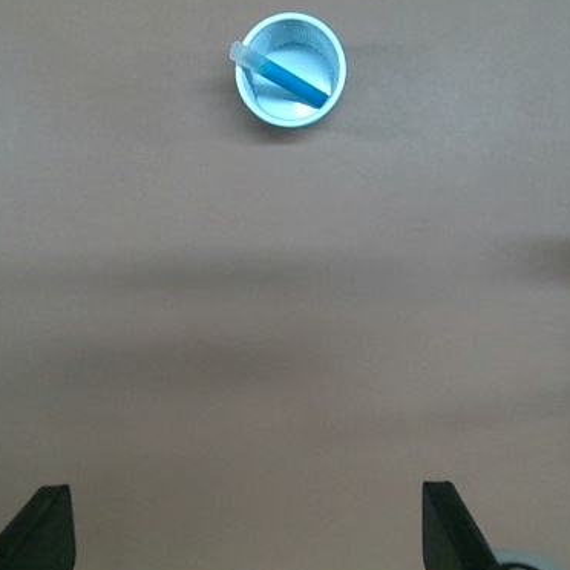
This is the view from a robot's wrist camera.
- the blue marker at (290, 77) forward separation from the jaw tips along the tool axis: 37.9 centimeters
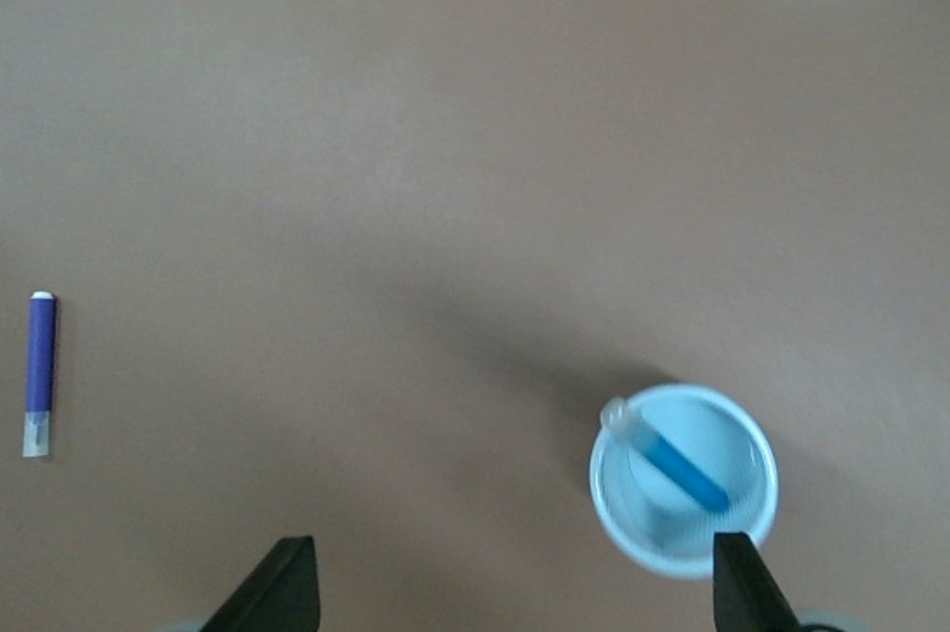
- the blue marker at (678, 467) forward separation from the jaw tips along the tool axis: 19.3 centimeters
